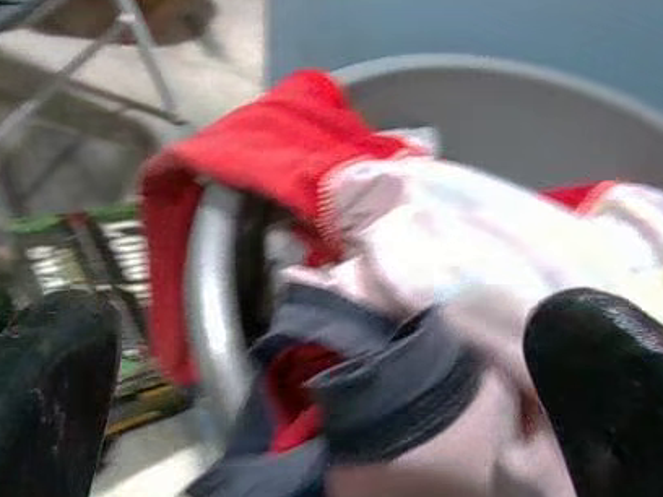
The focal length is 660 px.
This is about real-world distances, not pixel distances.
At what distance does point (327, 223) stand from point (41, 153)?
815 mm

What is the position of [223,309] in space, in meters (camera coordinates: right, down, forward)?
(-0.039, 0.022, 0.236)

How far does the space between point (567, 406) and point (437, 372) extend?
64mm

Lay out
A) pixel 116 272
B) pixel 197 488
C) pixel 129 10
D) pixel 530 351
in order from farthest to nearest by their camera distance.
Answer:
pixel 129 10
pixel 116 272
pixel 197 488
pixel 530 351

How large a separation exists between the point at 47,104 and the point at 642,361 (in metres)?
1.045

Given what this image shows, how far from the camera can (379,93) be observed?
0.347 metres

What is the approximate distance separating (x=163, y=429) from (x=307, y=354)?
1.994ft

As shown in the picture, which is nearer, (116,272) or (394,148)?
(394,148)

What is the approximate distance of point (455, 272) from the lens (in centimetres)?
19.5

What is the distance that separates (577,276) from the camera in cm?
21.9

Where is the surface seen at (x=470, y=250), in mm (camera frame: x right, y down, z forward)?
(41, 1, 200)

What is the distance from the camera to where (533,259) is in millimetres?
215

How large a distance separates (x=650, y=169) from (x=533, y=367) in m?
0.326

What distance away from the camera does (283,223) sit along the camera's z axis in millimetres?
271

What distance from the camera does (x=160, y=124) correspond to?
3.340 ft

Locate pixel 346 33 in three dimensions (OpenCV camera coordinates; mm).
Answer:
(8, -119, 374)

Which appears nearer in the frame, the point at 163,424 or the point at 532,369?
the point at 532,369

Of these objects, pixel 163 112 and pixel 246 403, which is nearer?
pixel 246 403

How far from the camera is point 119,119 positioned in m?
1.004

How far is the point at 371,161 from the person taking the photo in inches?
9.62

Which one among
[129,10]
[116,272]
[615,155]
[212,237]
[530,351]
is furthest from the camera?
[129,10]

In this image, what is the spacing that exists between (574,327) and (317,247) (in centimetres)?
16.6

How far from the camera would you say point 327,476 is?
16.4 cm
